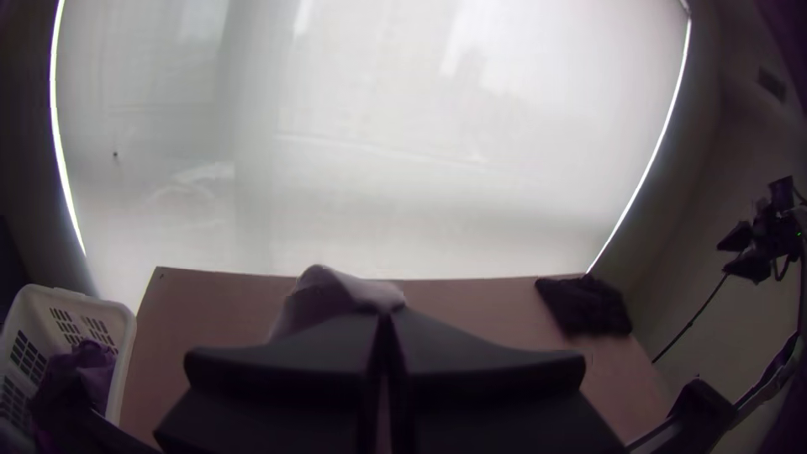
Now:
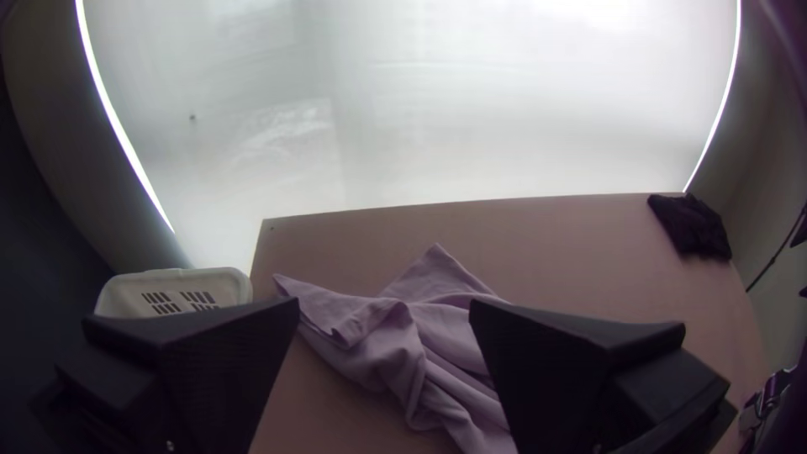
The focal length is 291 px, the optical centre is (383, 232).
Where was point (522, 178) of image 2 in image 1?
[407, 257]
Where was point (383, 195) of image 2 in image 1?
[270, 260]
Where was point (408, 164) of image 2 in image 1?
[295, 234]
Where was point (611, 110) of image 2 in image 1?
[508, 195]
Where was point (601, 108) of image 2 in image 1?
[497, 192]
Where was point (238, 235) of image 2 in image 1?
[140, 274]
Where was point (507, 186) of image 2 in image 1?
[391, 263]
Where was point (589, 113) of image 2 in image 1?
[483, 198]
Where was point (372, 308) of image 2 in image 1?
hidden
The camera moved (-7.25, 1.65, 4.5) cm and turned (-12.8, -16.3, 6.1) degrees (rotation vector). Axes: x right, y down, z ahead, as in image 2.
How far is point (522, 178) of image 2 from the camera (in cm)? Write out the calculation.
Same point in image 1: (407, 257)
Lens distortion: too large to triangulate
Estimated depth ≈ 62.6 cm
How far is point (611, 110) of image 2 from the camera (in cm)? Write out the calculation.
Same point in image 1: (508, 195)
Lens distortion: too large to triangulate
Estimated depth ≈ 48.9 cm
